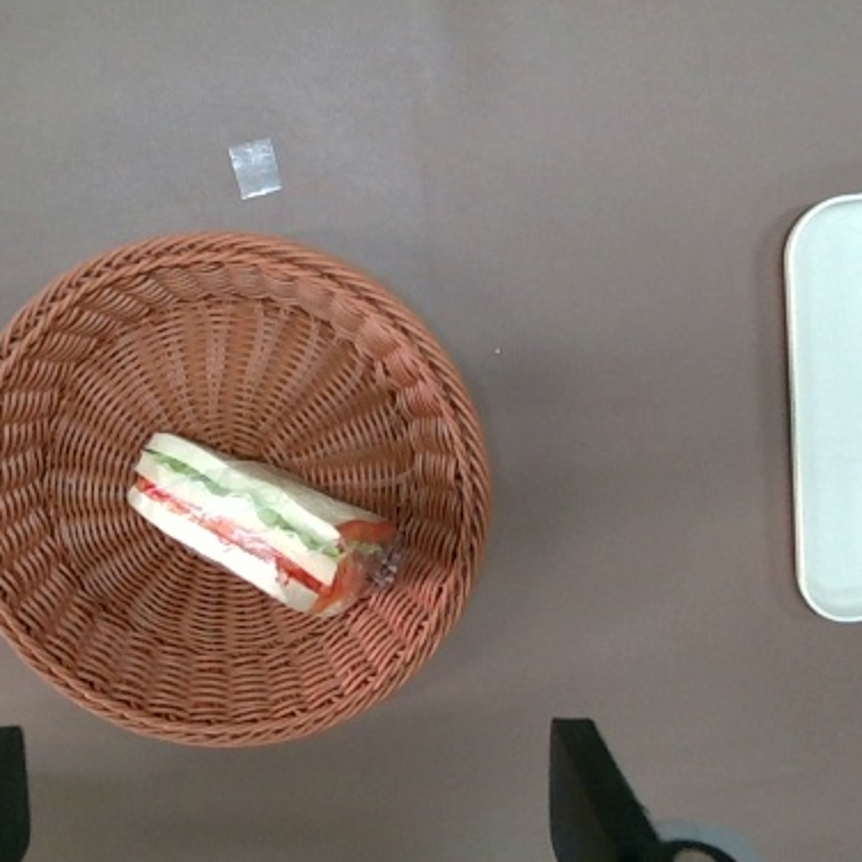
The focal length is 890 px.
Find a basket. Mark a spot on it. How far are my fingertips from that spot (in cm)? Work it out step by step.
Where the fingertips would meet: pixel (282, 695), depth ≈ 16.3 cm
Basket: pixel (246, 345), depth ≈ 51.6 cm
Ahead = object depth - fingertip depth = 51.6 - 16.3 = 35.3 cm
Right of the fingertips ≈ -4.7 cm
Down from the fingertips ≈ -9.0 cm
Straight-line distance = √(ahead² + right² + down²) = √(35.3² + (-4.7)² + (-9.0)²) = 36.7 cm
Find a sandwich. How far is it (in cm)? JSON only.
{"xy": [308, 546], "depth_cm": 43.4}
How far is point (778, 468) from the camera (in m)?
0.550
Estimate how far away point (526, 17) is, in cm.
50.0
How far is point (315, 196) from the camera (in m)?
0.515
